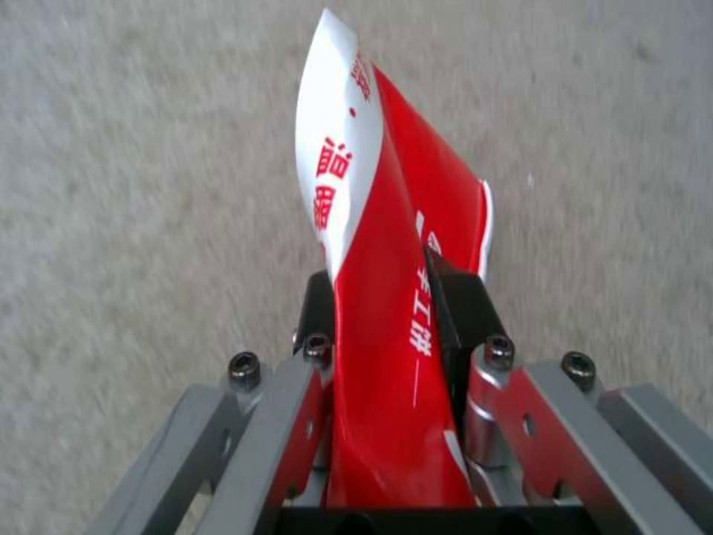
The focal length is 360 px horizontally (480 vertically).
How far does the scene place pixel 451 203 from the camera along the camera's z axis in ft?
0.461

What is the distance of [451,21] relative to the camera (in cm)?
25.1

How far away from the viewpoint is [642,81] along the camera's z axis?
0.778 feet

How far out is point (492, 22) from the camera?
25.4cm

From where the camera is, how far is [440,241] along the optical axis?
0.133 m

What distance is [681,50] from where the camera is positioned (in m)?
0.259

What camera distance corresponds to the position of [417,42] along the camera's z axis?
0.240 m

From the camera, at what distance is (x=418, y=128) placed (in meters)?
0.135

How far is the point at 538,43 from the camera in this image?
248 millimetres

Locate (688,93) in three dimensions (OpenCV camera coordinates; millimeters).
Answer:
(219, -87, 236)
